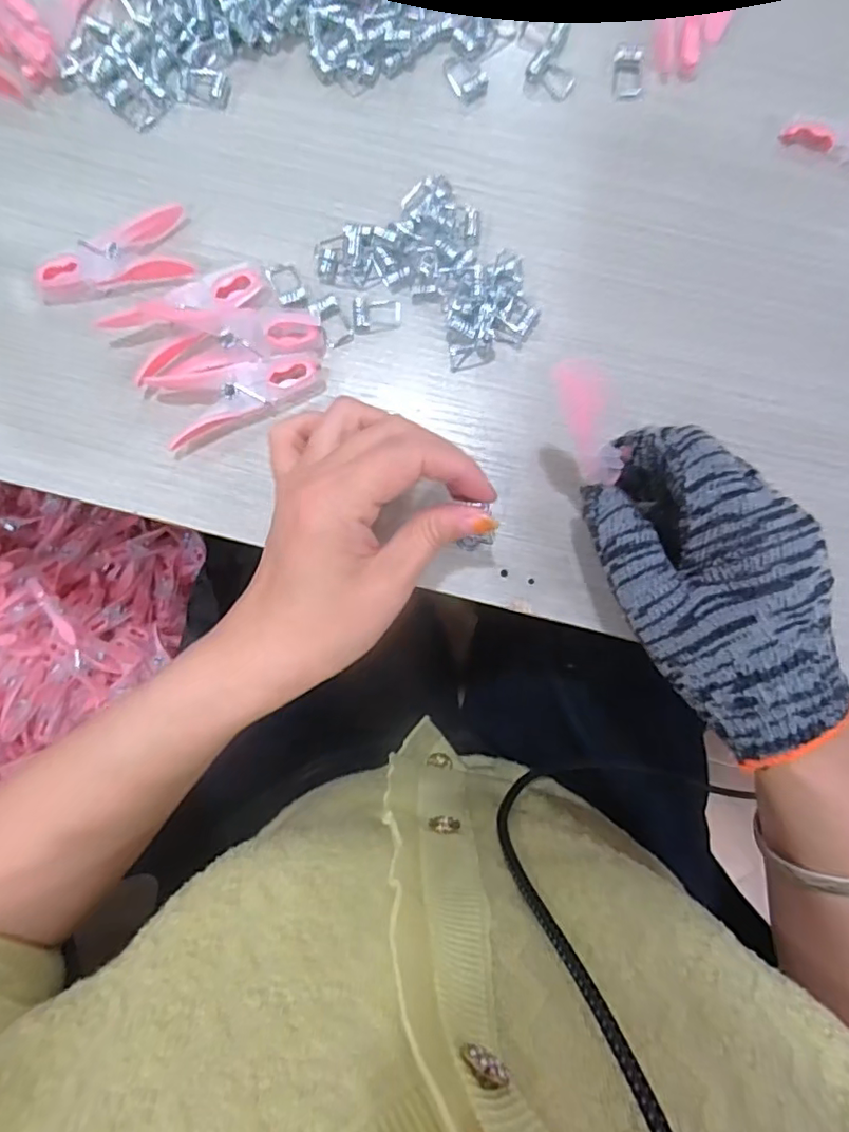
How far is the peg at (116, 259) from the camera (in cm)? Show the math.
Opposite edges: (39, 292), (193, 263)
Physical size ≈ 7.6 cm
Size in the image = √((193 - 39)² + (292 - 263)²) = 157 px
Focal length ≈ 620 px
Distance = focal length × physical size / size in the image = 620 × 7.6 / 157 = 30.0 cm
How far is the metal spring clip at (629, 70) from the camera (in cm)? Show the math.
Opposite edges: (628, 46), (626, 100)
Physical size ≈ 2.6 cm
Size in the image = √((628 - 626)² + (100 - 46)²) = 54 px
Distance = focal length × physical size / size in the image = 620 × 2.6 / 54 = 29.9 cm
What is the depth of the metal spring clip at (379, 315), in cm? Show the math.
Opposite edges: (351, 315), (401, 315)
Physical size ≈ 2.4 cm
Size in the image = 401 - 351 = 50 px
Distance = focal length × physical size / size in the image = 620 × 2.4 / 50 = 29.8 cm
